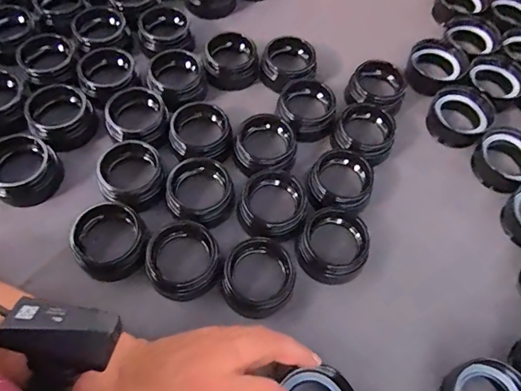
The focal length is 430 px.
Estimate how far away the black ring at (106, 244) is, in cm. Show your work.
Opposite edges: (69, 239), (148, 239)
Actual size ~ 7.2 cm
Apparent size = 148 - 69 = 79 px
Depth = focal length * actual size / apparent size = 430 * 7.2 / 79 = 39.2 cm
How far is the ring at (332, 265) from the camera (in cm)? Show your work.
Opposite edges: (331, 207), (331, 285)
Actual size ~ 7.3 cm
Apparent size = 285 - 207 = 78 px
Depth = focal length * actual size / apparent size = 430 * 7.3 / 78 = 40.2 cm
